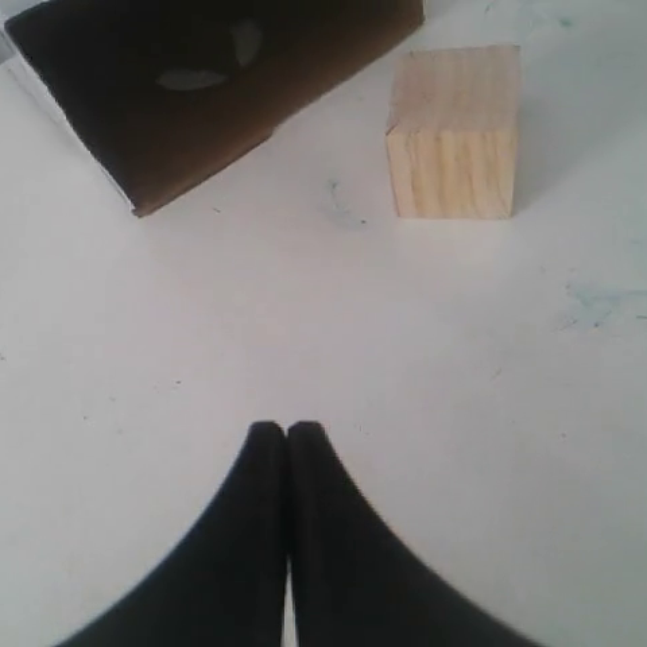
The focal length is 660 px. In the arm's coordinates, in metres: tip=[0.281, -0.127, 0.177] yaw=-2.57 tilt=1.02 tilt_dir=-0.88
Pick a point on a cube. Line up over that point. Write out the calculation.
Cube: pixel (456, 100)
Going straight down, the gripper lands at: (364, 645)
Error right in the picture: about 0.067 m
Error up in the picture: about 0.224 m
Picture right, in the arm's axes = (cos(yaw), sin(yaw)) = (cos(-2.57), sin(-2.57)) = (-0.841, -0.541)
Picture up, in the arm's axes = (-sin(yaw), cos(yaw)) = (0.541, -0.841)
Move = error right * picture right + error up * picture up = 0.067 * (-0.841, -0.541) + 0.224 * (0.541, -0.841) = (0.065, -0.225) m
Goal = tip + move = (0.281, -0.127) + (0.065, -0.225) = (0.346, -0.352) m
Length of the move = sqrt(0.065^2 + (-0.225)^2) = 0.234 m
Already lined up (within 0.02 m)? 0.234 >= 0.02, so no
